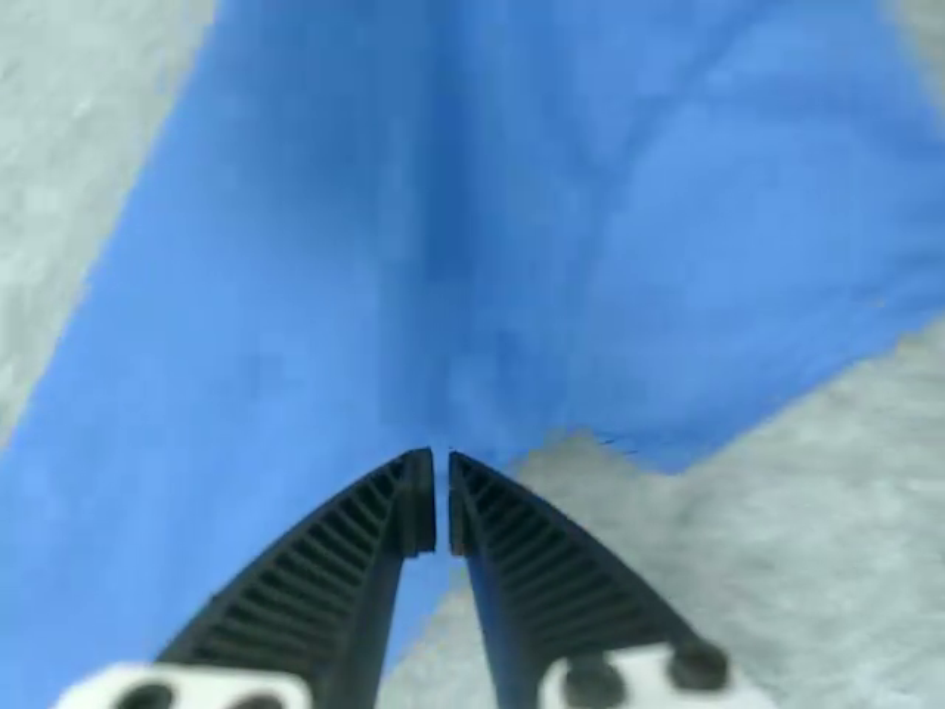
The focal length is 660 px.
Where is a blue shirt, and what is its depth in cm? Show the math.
Position in the image: (591, 222)
Opposite edges: (55, 354), (870, 354)
Size in pixels = 870 − 55 = 815 px
Real size ≈ 24.9 cm
Distance = focal length × real size ÷ size in pixels = 660 × 24.9 ÷ 815 = 20.2 cm
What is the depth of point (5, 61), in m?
0.203
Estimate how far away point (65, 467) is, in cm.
22.5
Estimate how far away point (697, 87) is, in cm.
18.2
